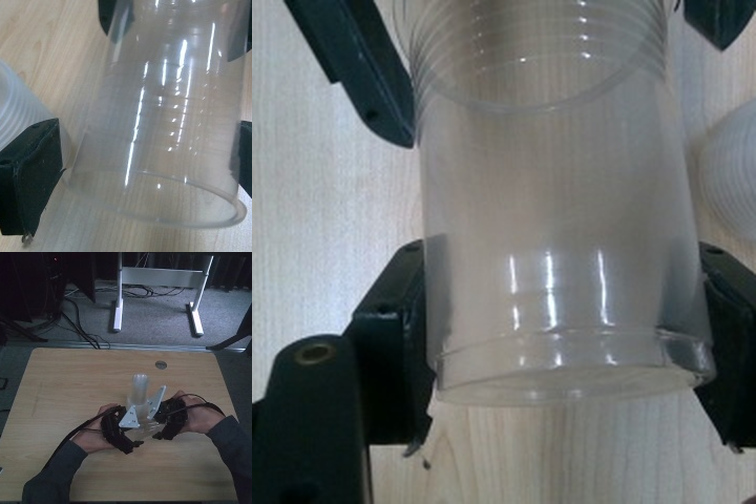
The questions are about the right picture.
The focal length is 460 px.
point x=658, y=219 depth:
78 millimeters.
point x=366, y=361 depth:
74 millimeters.
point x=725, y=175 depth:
192 millimeters.
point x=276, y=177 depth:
208 millimeters.
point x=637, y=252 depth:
74 millimeters.
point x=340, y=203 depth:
209 millimeters.
